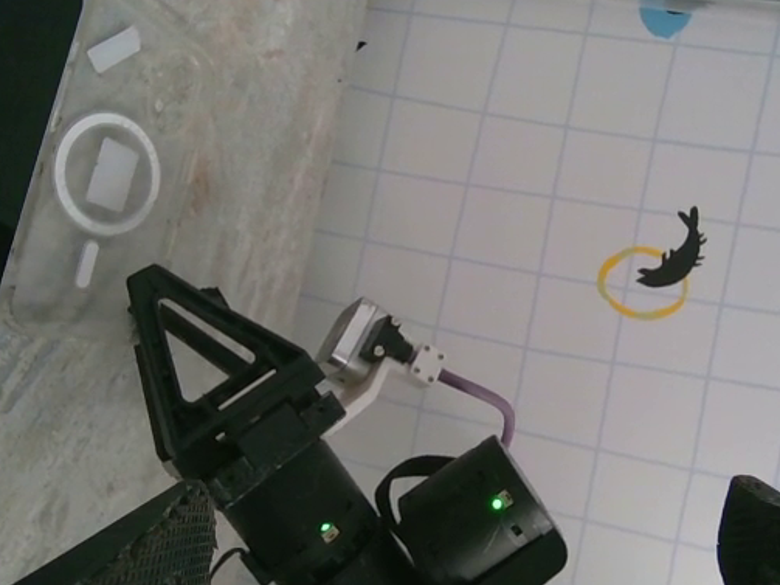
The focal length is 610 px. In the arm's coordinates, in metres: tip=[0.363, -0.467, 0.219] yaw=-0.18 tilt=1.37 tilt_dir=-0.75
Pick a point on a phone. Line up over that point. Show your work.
Phone: pixel (3, 114)
Spot straight below the gripper: left of the image
Error right in the image ≈ 0.108 m
Error up in the image ≈ -0.050 m
Image right, in the arm's axes = (cos(yaw), sin(yaw)) = (cos(-0.18), sin(-0.18)) = (0.984, -0.179)
Image up, in the arm's axes = (-sin(yaw), cos(yaw)) = (0.179, 0.984)
Move = error right · image right + error up · image up = 0.108 · (0.984, -0.179) + (-0.050) · (0.179, 0.984) = (0.097, -0.069) m
Target = tip + move = (0.363, -0.467) + (0.097, -0.069) = (0.460, -0.536) m
Length of the move = √(0.097² + (-0.069)²) = 0.119 m
Lined up to begin with (within 0.02 m)? 0.119 ≥ 0.02, so no
